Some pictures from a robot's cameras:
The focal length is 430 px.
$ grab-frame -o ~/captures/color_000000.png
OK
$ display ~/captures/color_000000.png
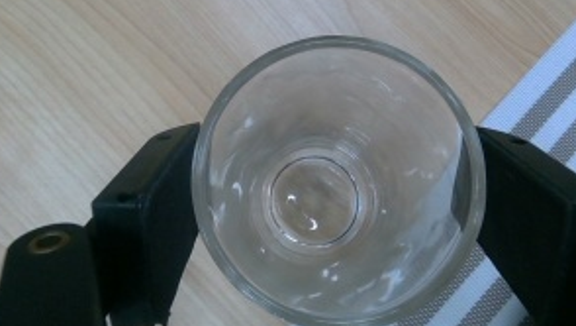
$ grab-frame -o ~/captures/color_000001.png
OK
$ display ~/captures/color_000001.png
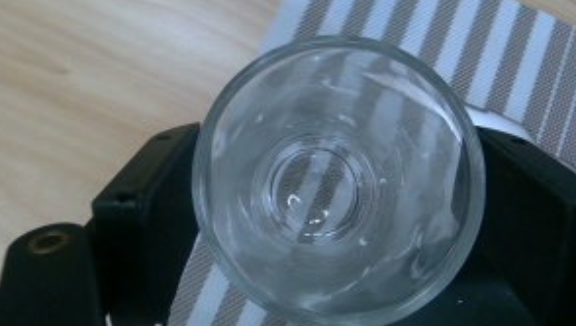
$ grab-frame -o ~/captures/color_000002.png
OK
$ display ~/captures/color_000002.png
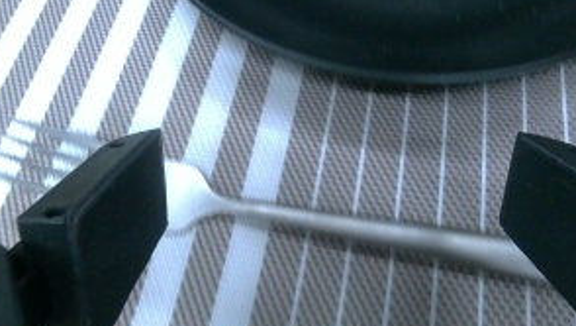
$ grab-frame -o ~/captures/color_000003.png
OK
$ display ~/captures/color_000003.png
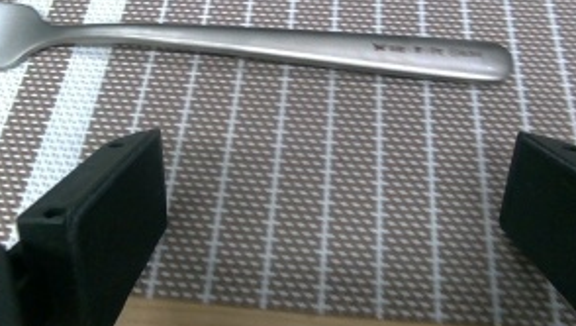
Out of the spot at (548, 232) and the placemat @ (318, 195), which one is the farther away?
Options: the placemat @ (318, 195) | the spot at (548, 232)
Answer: the placemat @ (318, 195)
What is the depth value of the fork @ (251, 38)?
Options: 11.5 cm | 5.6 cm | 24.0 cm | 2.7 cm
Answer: 11.5 cm
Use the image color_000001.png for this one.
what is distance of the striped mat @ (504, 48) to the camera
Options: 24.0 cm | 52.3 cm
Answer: 24.0 cm
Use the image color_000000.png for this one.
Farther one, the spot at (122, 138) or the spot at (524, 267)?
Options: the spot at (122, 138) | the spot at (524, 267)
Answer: the spot at (122, 138)
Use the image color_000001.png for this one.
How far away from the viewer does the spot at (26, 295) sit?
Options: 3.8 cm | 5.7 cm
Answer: 5.7 cm
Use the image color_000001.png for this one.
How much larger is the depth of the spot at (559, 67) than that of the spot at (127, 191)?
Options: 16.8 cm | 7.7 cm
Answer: 16.8 cm
